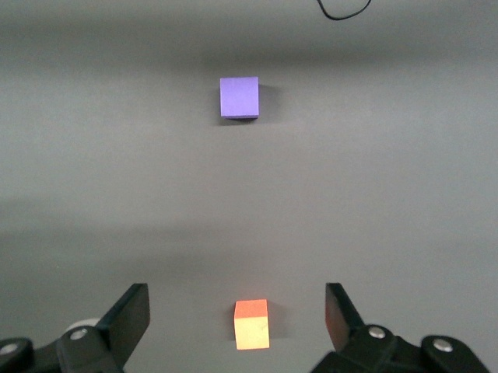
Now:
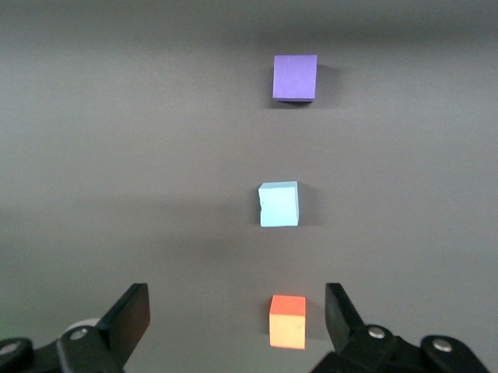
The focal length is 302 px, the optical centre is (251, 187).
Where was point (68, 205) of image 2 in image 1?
[17, 234]
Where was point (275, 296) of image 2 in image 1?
[238, 302]
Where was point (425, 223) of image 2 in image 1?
[364, 219]
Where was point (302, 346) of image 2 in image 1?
[267, 346]
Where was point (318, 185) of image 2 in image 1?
[269, 193]
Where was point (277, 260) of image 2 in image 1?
[237, 267]
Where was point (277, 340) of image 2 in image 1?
[243, 343]
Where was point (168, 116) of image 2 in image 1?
[121, 137]
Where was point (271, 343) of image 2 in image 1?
[238, 347]
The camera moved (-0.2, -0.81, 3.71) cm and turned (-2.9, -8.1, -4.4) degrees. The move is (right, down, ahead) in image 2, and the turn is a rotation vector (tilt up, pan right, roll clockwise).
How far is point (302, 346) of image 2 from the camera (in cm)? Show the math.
In image 1: (267, 346)
Lens distortion: small
Without the rotation = (267, 346) rotated by (2.9, 8.1, 4.4) degrees = (298, 331)
Shift in y = 331 - 346 = -15 px
Pixels from centre = 331 - 187 = 144 px
Depth = (focal length * move down - pixels from centre * move ahead) / shift = (302 * (-0.81) - 144 * 3.71) / (-15) = (-244.62 - 534.24) / (-15) = -778.86 / (-15) = 51.9 cm
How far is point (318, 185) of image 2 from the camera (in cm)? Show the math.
In image 1: (269, 193)
Lens distortion: small
Without the rotation = (269, 193) rotated by (2.9, 8.1, 4.4) degrees = (313, 181)
Shift in x = 313 - 318 = -5 px, too small to triangulate
Depth: about 51.9 cm
